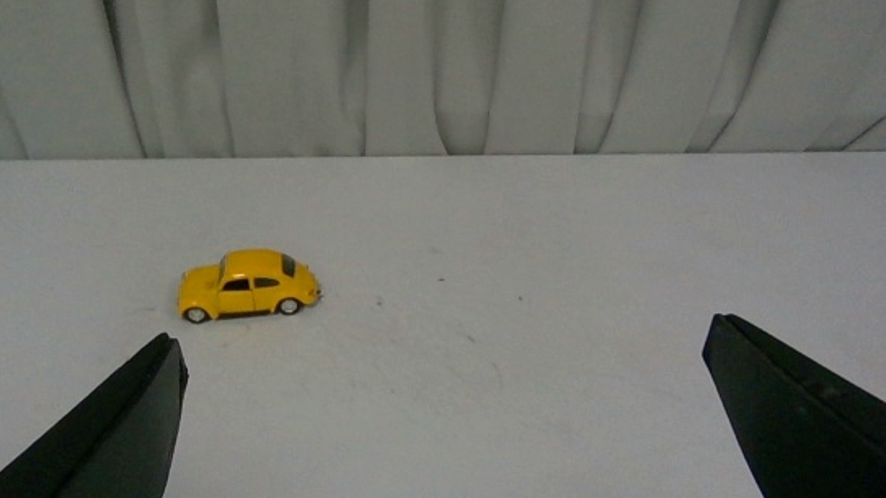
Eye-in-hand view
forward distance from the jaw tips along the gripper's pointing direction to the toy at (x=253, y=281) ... 278 mm.
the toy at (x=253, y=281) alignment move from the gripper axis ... Left by 85 mm and down by 206 mm.
